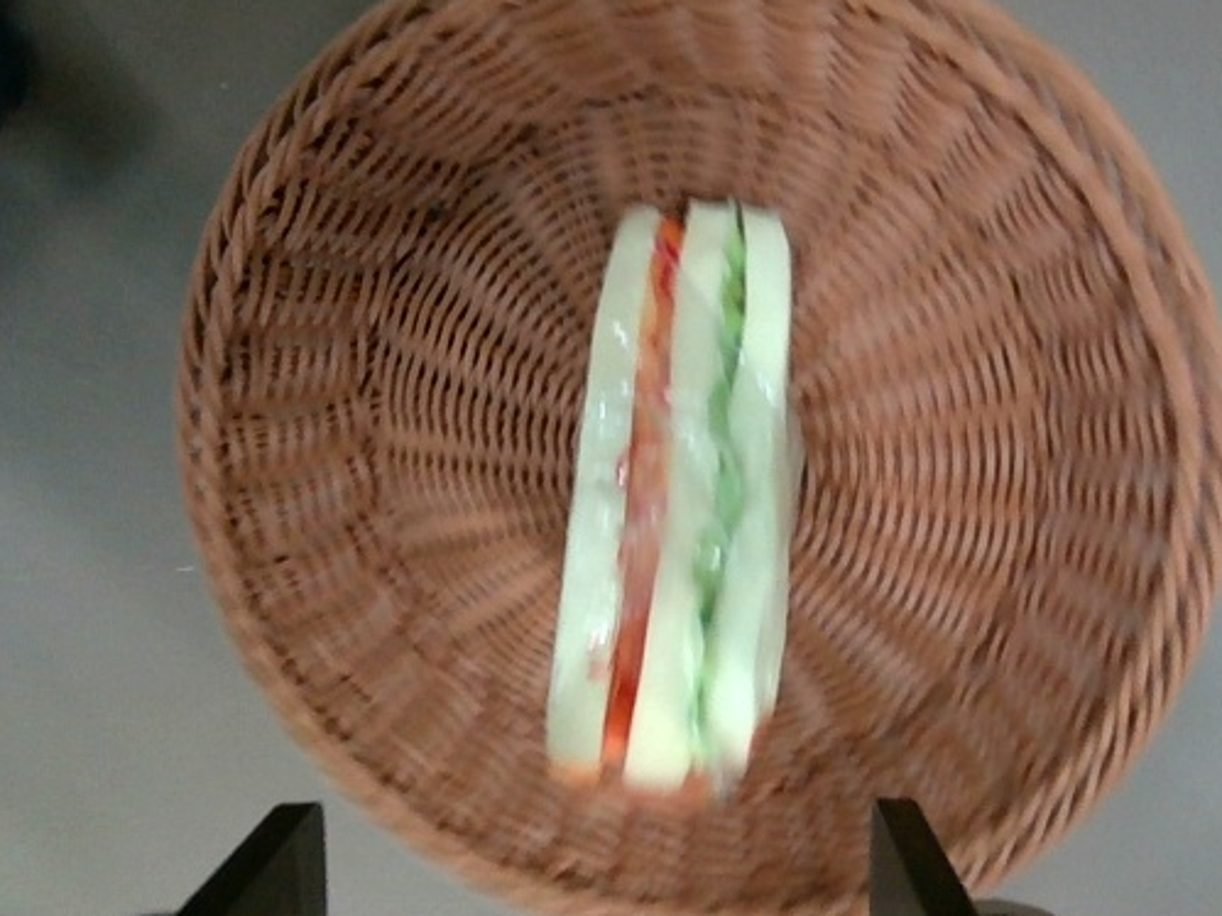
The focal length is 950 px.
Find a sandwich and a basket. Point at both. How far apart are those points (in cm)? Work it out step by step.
Sandwich: pixel (682, 500), depth ≈ 26.1 cm
Basket: pixel (1015, 449), depth ≈ 28.9 cm
Difference in the image plane ≈ 10.1 cm
Depth difference = 28.9 - 26.1 = 2.8 cm
Straight-line distance = sqrt(difference in the image plane^2 + depth difference^2) = sqrt(10.1^2 + 2.8^2) = 10.5 cm
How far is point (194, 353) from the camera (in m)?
0.265
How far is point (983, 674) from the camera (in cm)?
29.6
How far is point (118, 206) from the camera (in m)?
0.320
